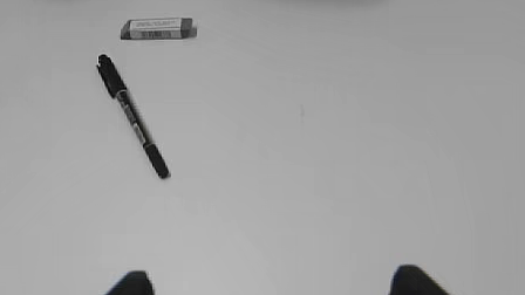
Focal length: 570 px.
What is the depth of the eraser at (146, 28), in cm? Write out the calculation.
True size ≈ 6.2 cm
Opposite edges: (122, 28), (191, 28)
Size in pixels = 191 - 122 = 69 px
Distance = focal length × true size / size in pixels = 570 × 6.2 / 69 = 51.2 cm
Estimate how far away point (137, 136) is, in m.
0.437
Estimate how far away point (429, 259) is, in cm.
37.1
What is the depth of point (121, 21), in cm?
52.2
